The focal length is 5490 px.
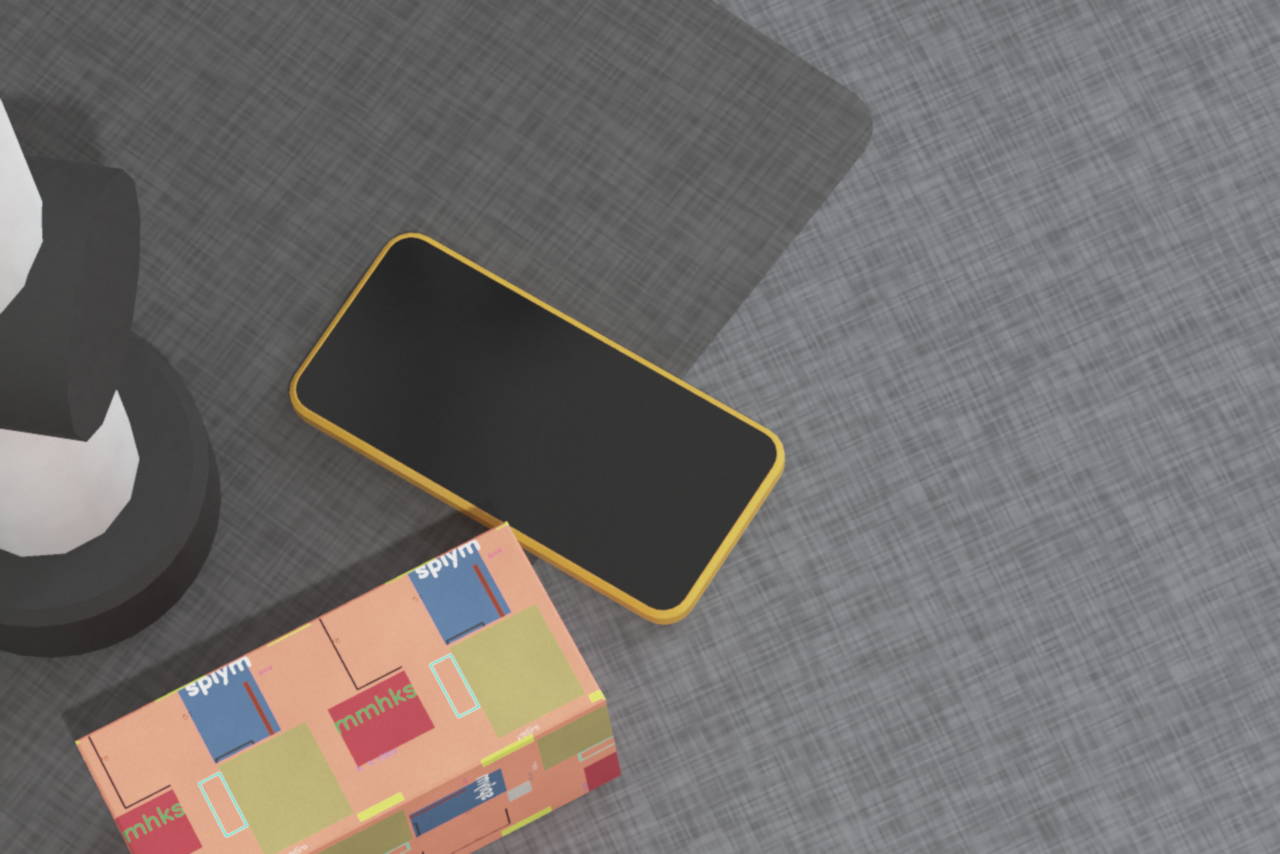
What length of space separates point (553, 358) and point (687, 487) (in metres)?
0.059

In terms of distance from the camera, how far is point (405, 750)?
154.7 cm

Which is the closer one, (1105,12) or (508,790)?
(508,790)

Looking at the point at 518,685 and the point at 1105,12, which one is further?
the point at 1105,12

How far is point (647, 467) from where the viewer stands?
5.380 feet

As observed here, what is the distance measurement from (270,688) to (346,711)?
0.075 ft

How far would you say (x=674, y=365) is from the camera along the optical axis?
166.0cm

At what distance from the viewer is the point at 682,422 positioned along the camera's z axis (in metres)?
1.644

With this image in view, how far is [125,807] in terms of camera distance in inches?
60.85

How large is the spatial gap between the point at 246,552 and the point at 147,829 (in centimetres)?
13.0

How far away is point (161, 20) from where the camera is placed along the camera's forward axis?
1715 mm

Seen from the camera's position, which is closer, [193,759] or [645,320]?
[193,759]

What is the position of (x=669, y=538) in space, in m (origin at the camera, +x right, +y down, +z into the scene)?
(0.009, 0.033, 1.631)

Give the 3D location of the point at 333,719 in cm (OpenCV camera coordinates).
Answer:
(-8.7, 8.3, 155.2)

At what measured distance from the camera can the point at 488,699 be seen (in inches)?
61.06

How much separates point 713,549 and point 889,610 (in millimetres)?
55

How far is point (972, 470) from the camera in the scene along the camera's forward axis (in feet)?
5.387

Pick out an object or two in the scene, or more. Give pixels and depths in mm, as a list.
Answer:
- box (372, 725): 1550 mm
